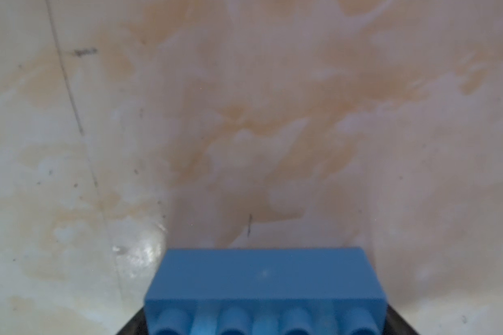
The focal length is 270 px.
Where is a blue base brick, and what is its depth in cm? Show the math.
Location: (292, 307)
Opposite edges: (148, 324), (384, 322)
Size in pixels = √((384 - 148)² + (324 - 322)²) = 236 px
Physical size ≈ 6.4 cm
Depth = focal length × physical size / size in pixels = 270 × 6.4 / 236 = 7.3 cm
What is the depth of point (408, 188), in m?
0.083
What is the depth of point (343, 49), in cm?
7.0
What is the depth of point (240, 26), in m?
0.069
